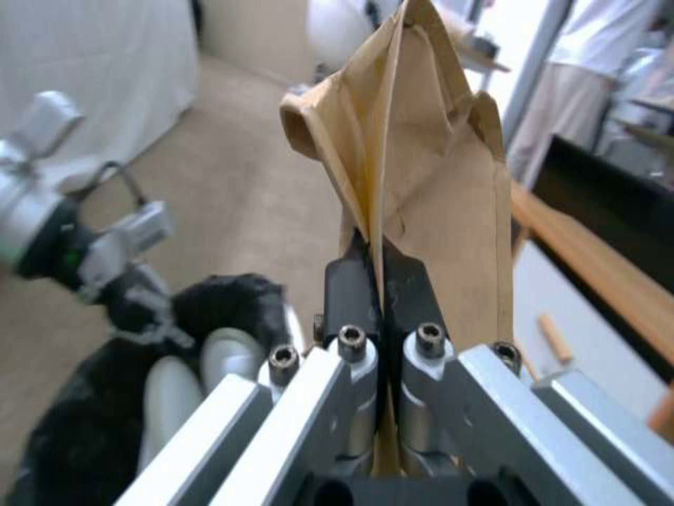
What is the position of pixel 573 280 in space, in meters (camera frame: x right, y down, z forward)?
(0.592, 0.049, 0.851)

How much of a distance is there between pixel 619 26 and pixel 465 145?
1.985 metres

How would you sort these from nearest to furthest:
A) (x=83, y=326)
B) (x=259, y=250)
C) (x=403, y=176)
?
(x=403, y=176), (x=83, y=326), (x=259, y=250)

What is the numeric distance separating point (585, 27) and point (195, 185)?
1904mm

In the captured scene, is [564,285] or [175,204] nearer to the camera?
[564,285]

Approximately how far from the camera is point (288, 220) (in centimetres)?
132.5

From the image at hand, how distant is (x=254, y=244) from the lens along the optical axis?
44.48 inches

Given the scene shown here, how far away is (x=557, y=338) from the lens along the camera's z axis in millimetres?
848

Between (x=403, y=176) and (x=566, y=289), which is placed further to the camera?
(x=566, y=289)

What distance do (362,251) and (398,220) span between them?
0.056m

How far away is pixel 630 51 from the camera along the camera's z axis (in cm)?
155.7

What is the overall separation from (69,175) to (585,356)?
1.275m

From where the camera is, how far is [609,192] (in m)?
1.169

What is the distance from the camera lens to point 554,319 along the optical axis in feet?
2.877

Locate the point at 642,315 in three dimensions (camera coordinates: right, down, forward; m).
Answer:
(0.597, 0.089, 0.666)

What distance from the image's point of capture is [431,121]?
172 mm

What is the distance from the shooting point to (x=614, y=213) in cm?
113.3

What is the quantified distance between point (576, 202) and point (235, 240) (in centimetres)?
124.3

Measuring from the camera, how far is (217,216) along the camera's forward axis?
118.9cm

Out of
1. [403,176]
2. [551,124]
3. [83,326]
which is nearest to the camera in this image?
[403,176]

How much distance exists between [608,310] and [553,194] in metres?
0.755

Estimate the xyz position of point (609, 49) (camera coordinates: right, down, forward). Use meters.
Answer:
(1.281, -0.721, 1.602)

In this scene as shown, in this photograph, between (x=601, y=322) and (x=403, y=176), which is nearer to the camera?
(x=403, y=176)
